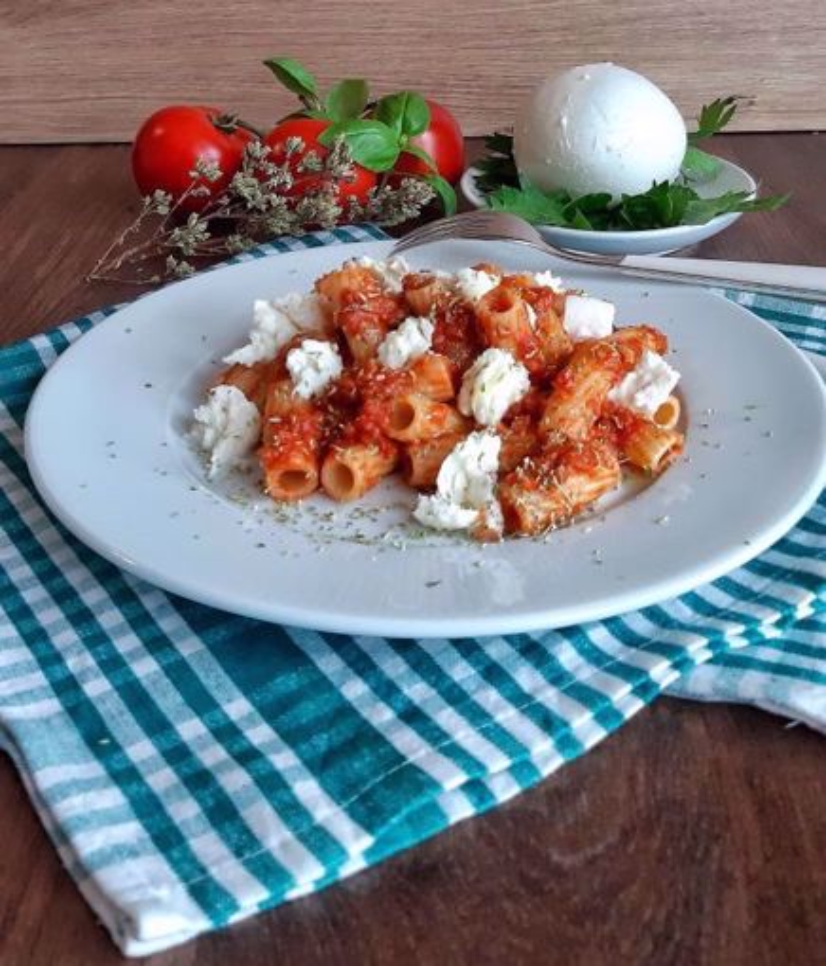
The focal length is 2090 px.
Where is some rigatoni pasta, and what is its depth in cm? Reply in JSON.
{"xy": [446, 394], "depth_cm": 75.6}
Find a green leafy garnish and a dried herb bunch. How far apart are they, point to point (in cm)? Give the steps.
Green leafy garnish: at (628, 207), depth ≈ 95.4 cm
Dried herb bunch: at (252, 213), depth ≈ 99.3 cm
Difference across the image ≈ 17.4 cm
Depth difference = 99.3 − 95.4 = 3.9 cm
Straight-line distance = √(difference across the image² + depth difference²) = √(17.4² + 3.9²) = 17.8 cm
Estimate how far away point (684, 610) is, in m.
0.696
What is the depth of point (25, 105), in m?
1.205
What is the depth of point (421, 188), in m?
0.981
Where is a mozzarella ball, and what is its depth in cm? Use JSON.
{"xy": [599, 133], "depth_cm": 95.7}
